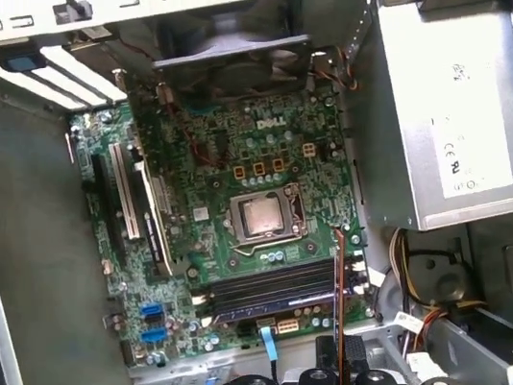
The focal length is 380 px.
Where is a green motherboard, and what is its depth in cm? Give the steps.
Position in the image: (246, 191)
Opposite edges: (95, 233), (351, 184)
Size in the image = √((351 − 95)² + (233 − 184)²) = 261 px
Physical size ≈ 24.5 cm
Depth = focal length × physical size / size in the image = 380 × 24.5 / 261 = 35.7 cm
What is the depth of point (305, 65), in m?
0.254
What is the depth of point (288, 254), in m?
0.363
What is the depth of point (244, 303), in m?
0.357
